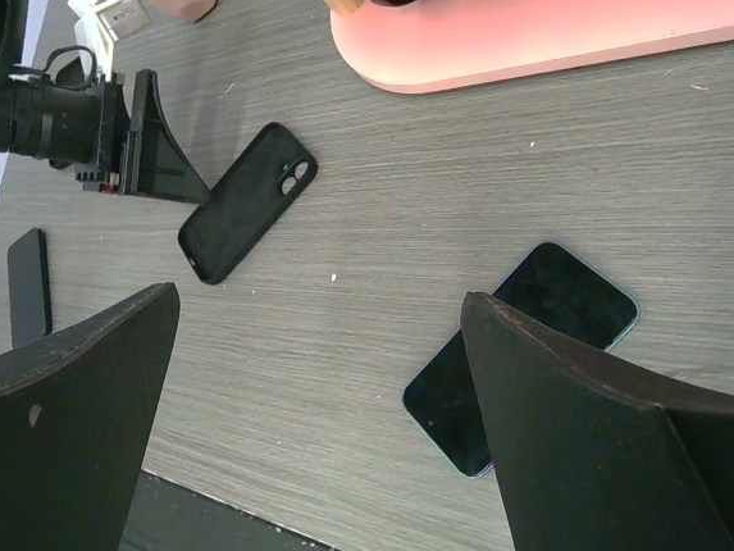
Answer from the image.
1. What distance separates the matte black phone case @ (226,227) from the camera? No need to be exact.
0.46 meters
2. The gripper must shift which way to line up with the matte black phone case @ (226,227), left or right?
left
